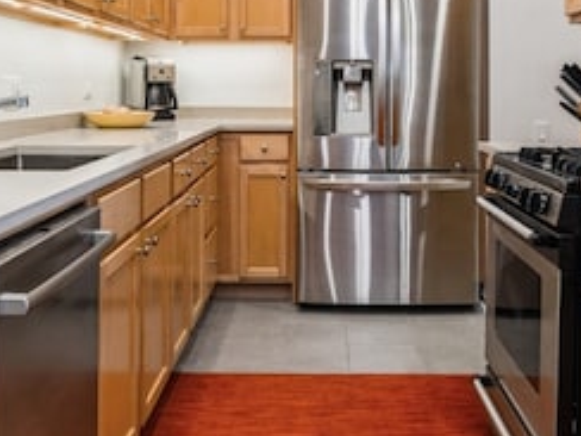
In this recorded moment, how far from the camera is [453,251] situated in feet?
12.9

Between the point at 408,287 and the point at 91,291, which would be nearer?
the point at 91,291

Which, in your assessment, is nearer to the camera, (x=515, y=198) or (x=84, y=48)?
(x=515, y=198)

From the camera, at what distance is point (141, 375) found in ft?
7.76

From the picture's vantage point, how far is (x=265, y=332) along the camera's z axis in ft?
12.2

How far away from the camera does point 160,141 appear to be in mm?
2802

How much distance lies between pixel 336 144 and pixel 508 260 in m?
1.76

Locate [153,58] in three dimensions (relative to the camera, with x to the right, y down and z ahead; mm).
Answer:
(-836, -992, 4677)

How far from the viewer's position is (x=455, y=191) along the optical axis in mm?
3881

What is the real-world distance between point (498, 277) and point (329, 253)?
1.64 meters

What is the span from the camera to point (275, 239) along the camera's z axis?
164 inches

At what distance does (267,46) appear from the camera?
4664mm

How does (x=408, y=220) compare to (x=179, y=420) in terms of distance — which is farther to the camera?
(x=408, y=220)

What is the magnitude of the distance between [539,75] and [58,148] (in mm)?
2573

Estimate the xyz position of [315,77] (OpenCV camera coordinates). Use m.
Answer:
(0.13, -0.72, 3.85)

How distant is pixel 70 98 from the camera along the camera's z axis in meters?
3.66

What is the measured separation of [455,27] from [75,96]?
192 cm

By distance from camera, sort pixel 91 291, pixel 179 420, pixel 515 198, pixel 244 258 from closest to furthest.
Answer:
pixel 91 291
pixel 515 198
pixel 179 420
pixel 244 258

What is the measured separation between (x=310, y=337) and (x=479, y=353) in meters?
0.77

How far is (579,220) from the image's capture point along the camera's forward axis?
69.5 inches

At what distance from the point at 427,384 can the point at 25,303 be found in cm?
204

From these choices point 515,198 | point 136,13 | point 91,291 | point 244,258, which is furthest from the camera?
point 244,258

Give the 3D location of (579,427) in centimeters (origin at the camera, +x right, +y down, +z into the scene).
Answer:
(67, 47, 182)
